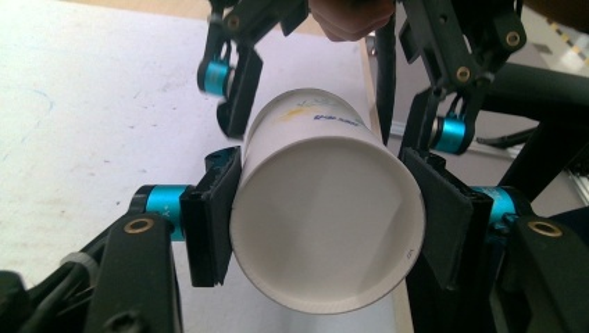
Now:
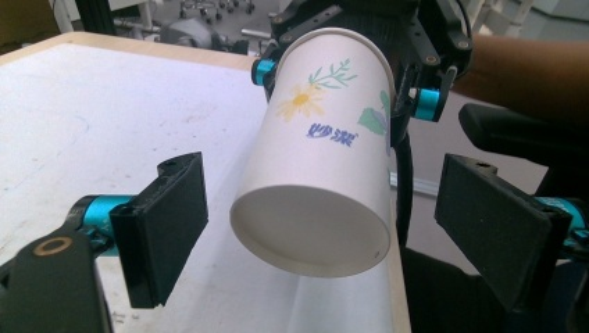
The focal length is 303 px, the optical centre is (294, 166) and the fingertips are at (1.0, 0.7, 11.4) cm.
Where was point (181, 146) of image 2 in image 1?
[161, 121]
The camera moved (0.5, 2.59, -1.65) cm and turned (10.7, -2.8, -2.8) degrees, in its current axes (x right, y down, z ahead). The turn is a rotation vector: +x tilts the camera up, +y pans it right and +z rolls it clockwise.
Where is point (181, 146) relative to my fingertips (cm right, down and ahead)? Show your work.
Same point in image 1: (161, 121)
Lens distortion: small
Corrected for the turn = (161, 121) rotated by (-10.7, 2.8, 2.8) degrees = (181, 172)
Parallax in y = 172 - 146 = 26 px
Pixels from centre = 172 - 166 = 6 px
Depth = (focal length * move down - pixels from centre * move ahead) / parallax = (303 * 2.59 - 6 * (-1.65)) / 26 = (784.77 - (-9.9)) / 26 = 794.67 / 26 = 30.6 cm
Right of the camera = (x - centre x) * depth / focal length = (181 - 294) * 30.6 / 303 = -11.4 cm
Down from the camera = (y - centre y) * depth / focal length = (146 - 166) * 30.6 / 303 = -2.0 cm
From the fingertips = (right, down, depth) - fingertips = (-11.4, -2.0, 30.6) - (1.0, 0.7, 11.4) = (-12.4, -2.7, 19.2) cm
Between the fingers? no
